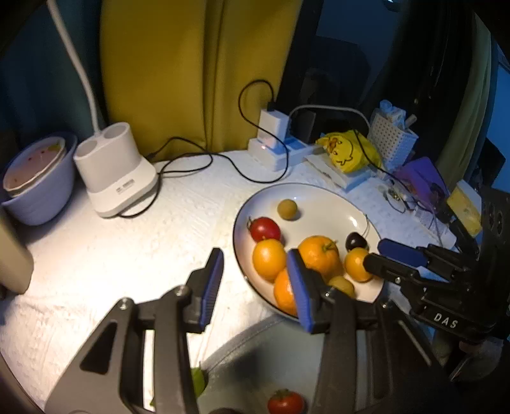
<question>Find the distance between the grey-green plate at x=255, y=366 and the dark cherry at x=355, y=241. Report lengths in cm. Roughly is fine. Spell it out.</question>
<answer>Seventeen centimetres.</answer>
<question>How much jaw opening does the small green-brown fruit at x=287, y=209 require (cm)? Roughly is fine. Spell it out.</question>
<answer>Three centimetres.</answer>
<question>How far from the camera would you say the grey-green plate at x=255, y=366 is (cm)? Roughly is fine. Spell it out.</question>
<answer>Twelve centimetres.</answer>
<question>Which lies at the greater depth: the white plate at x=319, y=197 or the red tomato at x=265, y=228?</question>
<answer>The white plate.</answer>
